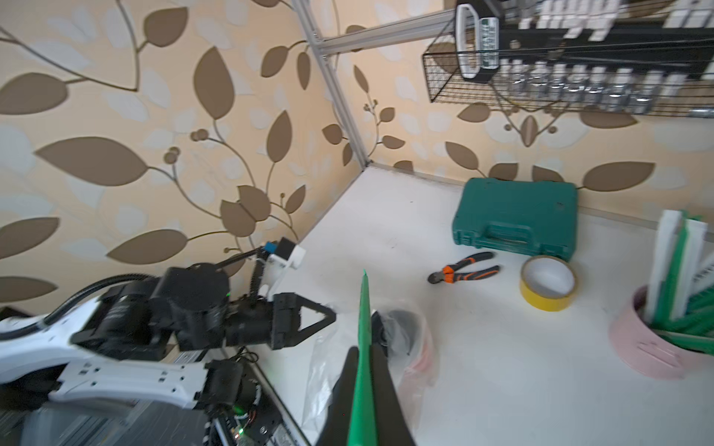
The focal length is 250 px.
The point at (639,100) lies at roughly 0.313 metres from the camera.
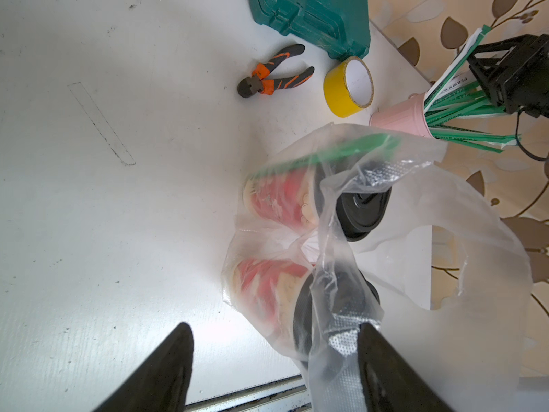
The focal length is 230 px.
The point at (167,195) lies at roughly 0.279 metres from the camera.
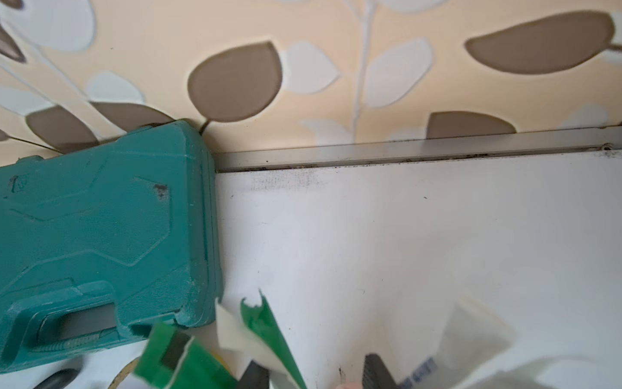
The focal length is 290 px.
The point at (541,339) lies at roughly 0.230 metres from the camera.
